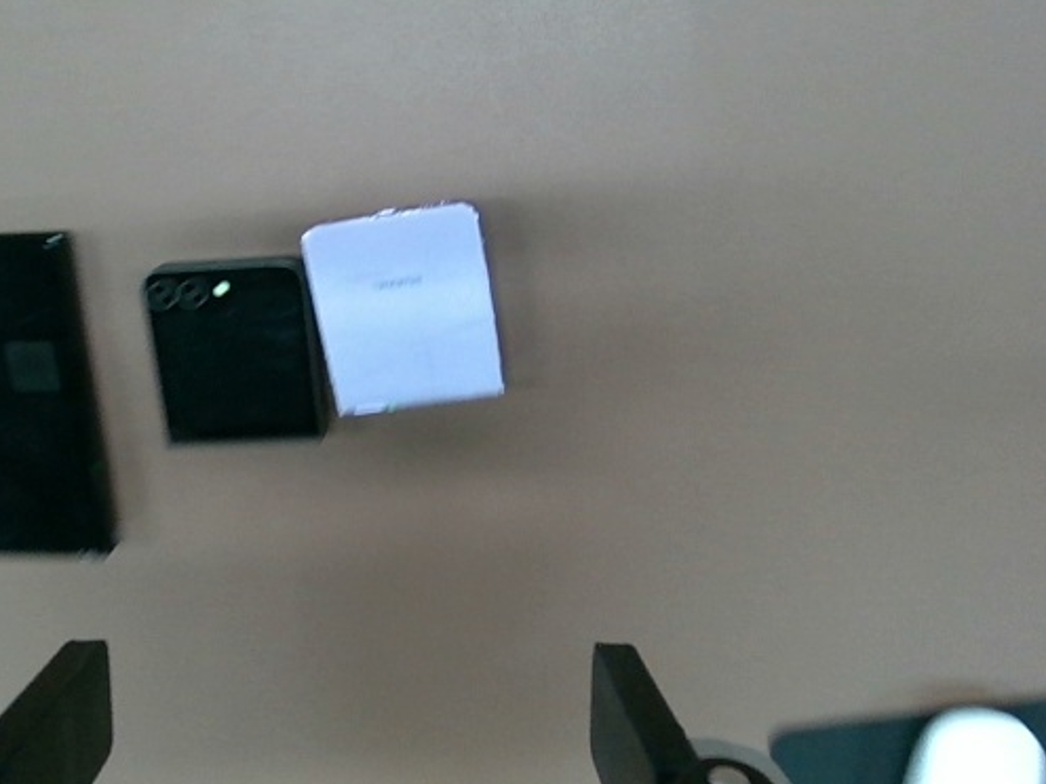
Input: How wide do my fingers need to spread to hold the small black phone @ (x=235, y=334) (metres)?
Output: 0.071 m
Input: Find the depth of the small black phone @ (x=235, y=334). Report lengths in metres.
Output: 0.355 m
